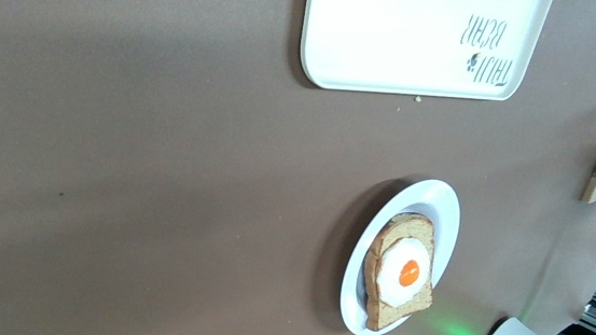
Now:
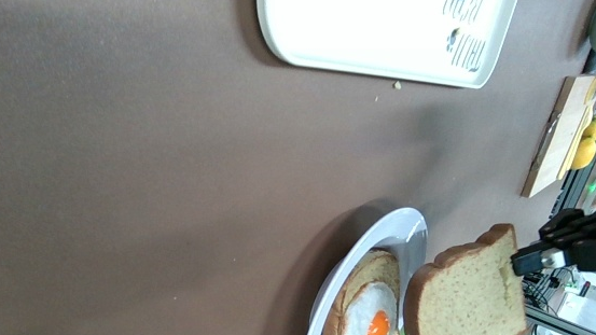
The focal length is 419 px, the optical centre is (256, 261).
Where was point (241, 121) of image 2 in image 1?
[289, 124]
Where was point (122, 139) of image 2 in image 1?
[214, 133]
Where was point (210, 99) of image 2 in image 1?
[268, 110]
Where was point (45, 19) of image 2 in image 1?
[181, 70]
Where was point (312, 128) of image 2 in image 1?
[341, 130]
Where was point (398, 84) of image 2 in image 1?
[418, 98]
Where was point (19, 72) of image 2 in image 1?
[166, 97]
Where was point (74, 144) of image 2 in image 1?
[189, 135]
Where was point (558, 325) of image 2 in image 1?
out of view
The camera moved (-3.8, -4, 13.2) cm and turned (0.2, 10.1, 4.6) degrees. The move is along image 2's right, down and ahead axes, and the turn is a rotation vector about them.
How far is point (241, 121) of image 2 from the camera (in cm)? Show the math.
Same point in image 1: (289, 124)
Lens distortion: small
Without the rotation = (289, 124) rotated by (-0.2, -10.1, -4.6) degrees = (204, 126)
Disparity in x = 204 - 241 = -37 px
Pixels from centre = 204 - 256 = -52 px
Depth = (focal length * move right - pixels from centre * move ahead) / disparity = (419 * (-3.8) - (-52) * 13.2) / (-37) = (-1592.2 - (-686.4)) / (-37) = -905.8 / (-37) = 24.5 cm
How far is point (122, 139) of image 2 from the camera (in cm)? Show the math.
Same point in image 1: (214, 133)
Lens distortion: small
Without the rotation = (214, 133) rotated by (-0.2, -10.1, -4.6) degrees = (127, 137)
Disparity in x = 127 - 122 = 5 px, too small to triangulate
Estimated depth ~ 19.4 cm
